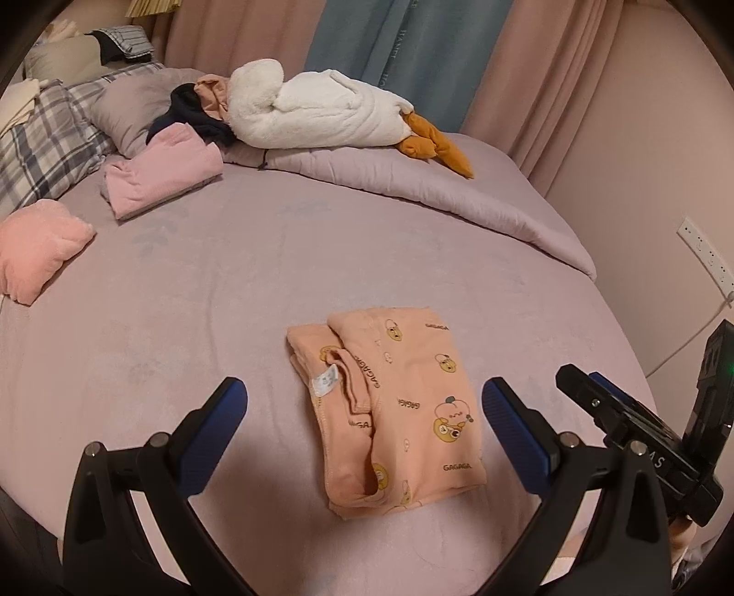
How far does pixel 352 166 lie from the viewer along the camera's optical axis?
59.1 centimetres

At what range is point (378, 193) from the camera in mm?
623

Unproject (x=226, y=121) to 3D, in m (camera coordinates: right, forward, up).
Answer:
(-0.312, 0.470, 0.393)

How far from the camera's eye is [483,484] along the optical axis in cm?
23.8

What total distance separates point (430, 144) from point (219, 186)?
60.0cm

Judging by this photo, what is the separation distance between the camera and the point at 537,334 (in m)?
0.447

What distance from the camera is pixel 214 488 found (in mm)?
174

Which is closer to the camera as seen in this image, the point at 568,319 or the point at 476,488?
the point at 476,488

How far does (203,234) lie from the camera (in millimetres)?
382

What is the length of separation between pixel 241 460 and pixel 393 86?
140.3 centimetres

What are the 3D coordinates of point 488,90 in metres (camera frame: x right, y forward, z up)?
(0.587, 0.995, 1.022)

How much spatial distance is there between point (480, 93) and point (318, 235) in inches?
48.98

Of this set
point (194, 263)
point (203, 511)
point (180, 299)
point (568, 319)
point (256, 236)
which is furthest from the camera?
point (568, 319)

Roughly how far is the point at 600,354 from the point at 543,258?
0.326 m

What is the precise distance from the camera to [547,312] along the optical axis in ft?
1.668

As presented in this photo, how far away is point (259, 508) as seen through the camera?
0.577 ft

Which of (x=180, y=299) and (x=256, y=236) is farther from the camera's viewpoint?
(x=256, y=236)

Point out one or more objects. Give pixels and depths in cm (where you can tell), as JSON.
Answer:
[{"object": "folded pink garment", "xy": [161, 177], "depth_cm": 37.2}, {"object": "rolled quilt", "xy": [436, 188], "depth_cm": 61.8}, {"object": "small peach garment", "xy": [395, 408]}, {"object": "white plush goose", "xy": [317, 115], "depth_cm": 50.6}, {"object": "mauve bed", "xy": [230, 284], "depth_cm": 33.3}, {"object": "wall", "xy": [665, 161]}]
